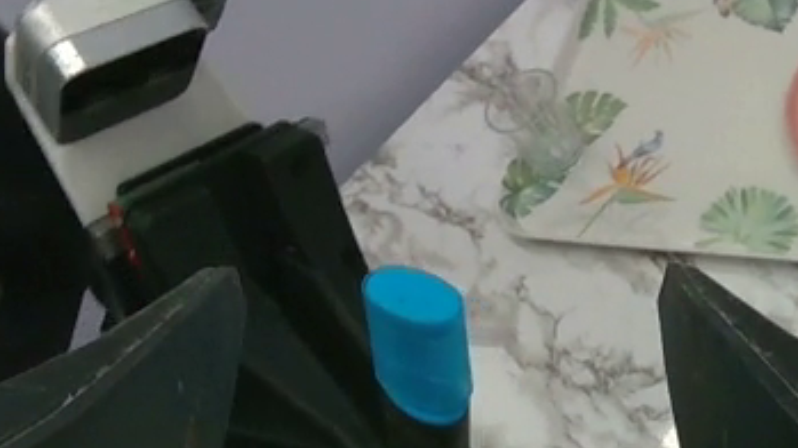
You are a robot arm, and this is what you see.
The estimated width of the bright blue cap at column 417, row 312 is 2.3 cm.
